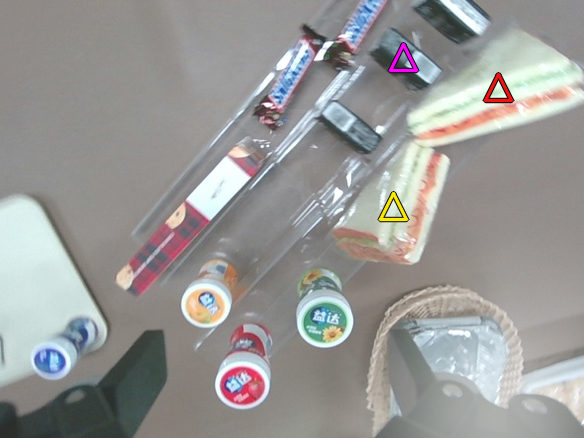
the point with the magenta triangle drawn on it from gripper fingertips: 35 cm.
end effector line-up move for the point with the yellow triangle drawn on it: Right by 9 cm and up by 2 cm.
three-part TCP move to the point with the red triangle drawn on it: Right by 18 cm, up by 13 cm and forward by 20 cm.
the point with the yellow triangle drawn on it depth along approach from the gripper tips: 20 cm.
